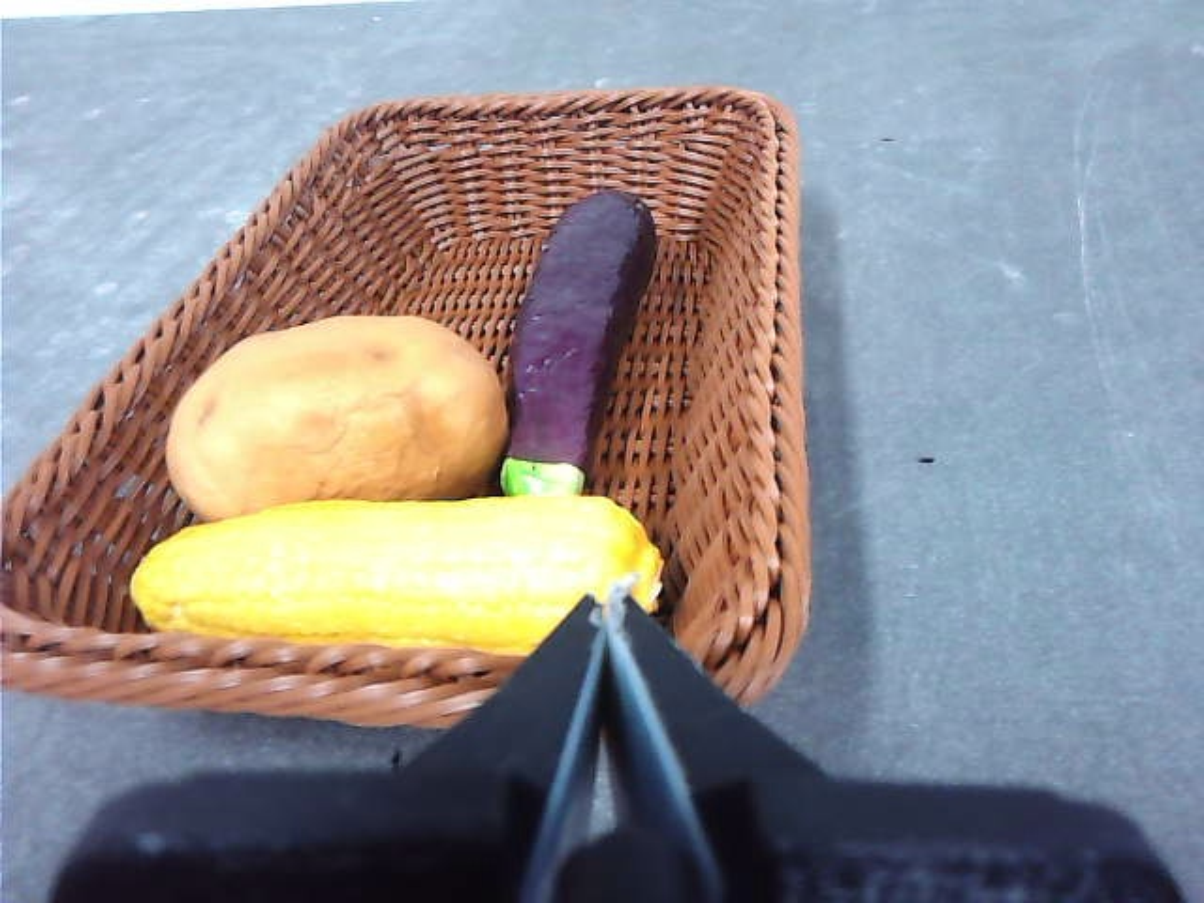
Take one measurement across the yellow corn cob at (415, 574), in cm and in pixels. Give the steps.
True span: about 13.1 cm
Edge pixels: (134, 574), (657, 574)
Apparent span = 657 - 134 = 523 px
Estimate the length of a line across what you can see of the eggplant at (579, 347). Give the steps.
True span: about 3.5 cm
Edge pixels: (516, 327), (618, 360)
Apparent span = sqrt((618 - 516)^2 + (360 - 327)^2) = 107 px
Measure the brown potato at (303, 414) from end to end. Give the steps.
True span: about 8.8 cm
Edge pixels: (172, 426), (504, 398)
Apparent span = sqrt((504 - 172)^2 + (426 - 398)^2) = 333 px
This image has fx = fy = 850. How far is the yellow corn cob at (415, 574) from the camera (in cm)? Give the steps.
Distance = focal length * true span / apparent span = 850 * 13.1 / 523 = 21.3 cm
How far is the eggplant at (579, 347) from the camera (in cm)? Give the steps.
Distance = focal length * true span / apparent span = 850 * 3.5 / 107 = 27.8 cm
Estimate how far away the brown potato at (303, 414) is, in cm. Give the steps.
Distance = focal length * true span / apparent span = 850 * 8.8 / 333 = 22.5 cm
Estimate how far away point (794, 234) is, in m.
0.265
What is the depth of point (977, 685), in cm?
22.3
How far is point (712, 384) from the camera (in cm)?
26.7
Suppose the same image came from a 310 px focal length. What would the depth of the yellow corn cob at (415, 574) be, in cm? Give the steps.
Distance = focal length * true span / apparent span = 310 * 13.1 / 523 = 7.8 cm
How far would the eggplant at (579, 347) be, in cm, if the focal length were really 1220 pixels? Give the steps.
Distance = focal length * true span / apparent span = 1220 * 3.5 / 107 = 39.9 cm
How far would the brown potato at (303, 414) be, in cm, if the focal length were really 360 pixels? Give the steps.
Distance = focal length * true span / apparent span = 360 * 8.8 / 333 = 9.5 cm
